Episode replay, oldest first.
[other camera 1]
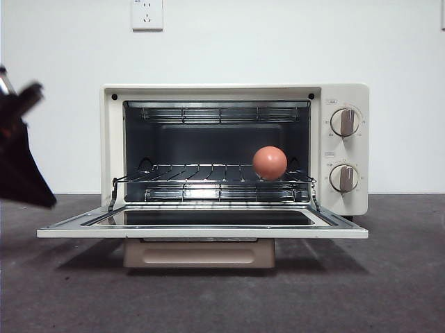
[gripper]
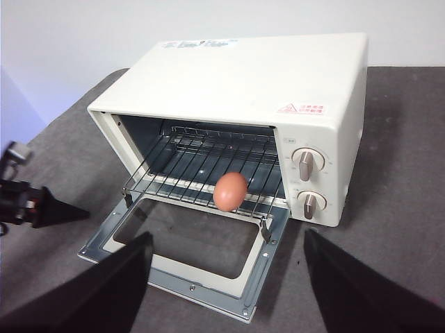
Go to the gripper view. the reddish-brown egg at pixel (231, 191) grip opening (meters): 0.04
